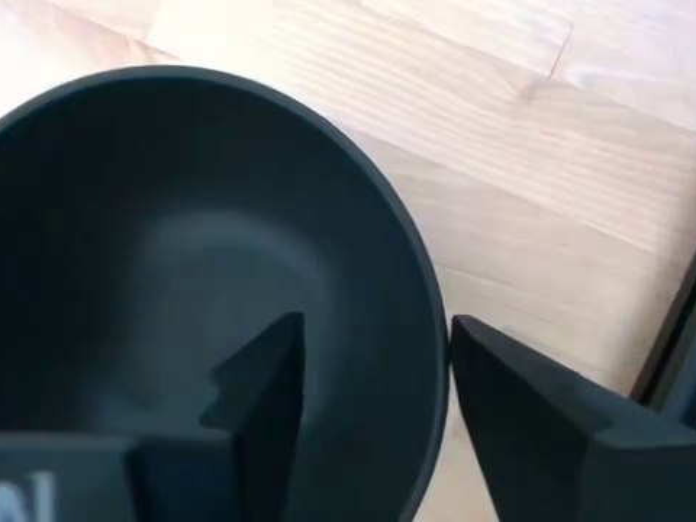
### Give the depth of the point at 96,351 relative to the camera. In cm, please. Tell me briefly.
About 16.0 cm from the camera.

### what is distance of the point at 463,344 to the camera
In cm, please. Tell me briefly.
Estimated at 10.4 cm.

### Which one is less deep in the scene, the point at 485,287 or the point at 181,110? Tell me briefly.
The point at 181,110 is in front.

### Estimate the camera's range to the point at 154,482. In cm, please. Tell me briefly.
The camera is 4.2 cm from the point at 154,482.

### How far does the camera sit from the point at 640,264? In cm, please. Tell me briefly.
About 17.7 cm from the camera.

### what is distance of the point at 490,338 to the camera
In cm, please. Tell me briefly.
9.2 cm.

